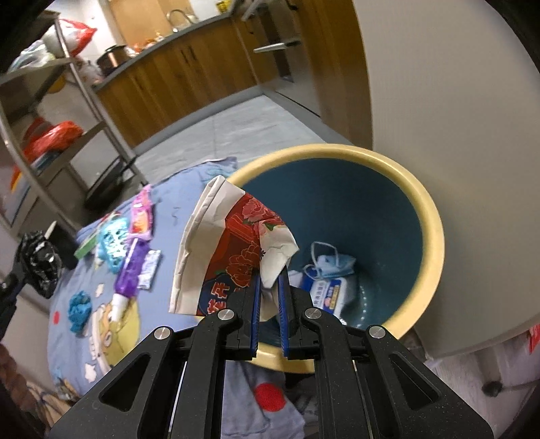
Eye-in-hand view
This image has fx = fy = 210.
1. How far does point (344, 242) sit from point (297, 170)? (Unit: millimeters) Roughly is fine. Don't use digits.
One hundred sixty millimetres.
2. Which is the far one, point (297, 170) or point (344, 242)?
Point (344, 242).
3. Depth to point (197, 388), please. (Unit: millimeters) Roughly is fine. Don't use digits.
Forty-three millimetres.
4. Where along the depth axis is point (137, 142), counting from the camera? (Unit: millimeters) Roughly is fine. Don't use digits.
One thousand four hundred twenty millimetres.
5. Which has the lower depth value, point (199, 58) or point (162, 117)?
Point (199, 58).
